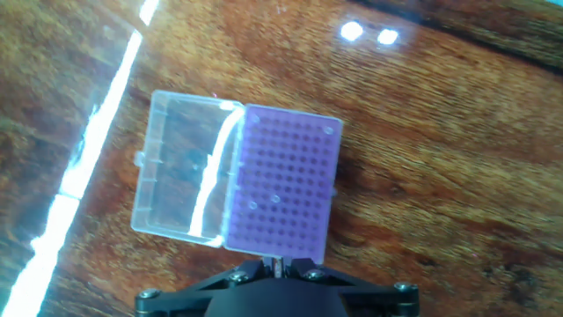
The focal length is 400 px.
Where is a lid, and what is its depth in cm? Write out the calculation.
Pixel: (185, 158)
Edge pixels: (171, 237), (199, 97)
Size in the image = √((199 − 171)² + (237 − 97)²) = 143 px
True size ≈ 13.4 cm
Distance = focal length × true size / size in the image = 400 × 13.4 / 143 = 37.5 cm
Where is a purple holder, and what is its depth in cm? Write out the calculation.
Pixel: (290, 142)
Edge pixels: (238, 176), (333, 191)
Size in the image = √((333 − 238)² + (191 − 176)²) = 96 px
True size ≈ 8.0 cm
Distance = focal length × true size / size in the image = 400 × 8.0 / 96 = 33.3 cm
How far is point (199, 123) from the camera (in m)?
0.379
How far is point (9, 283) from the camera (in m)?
0.378
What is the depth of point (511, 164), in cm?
37.3
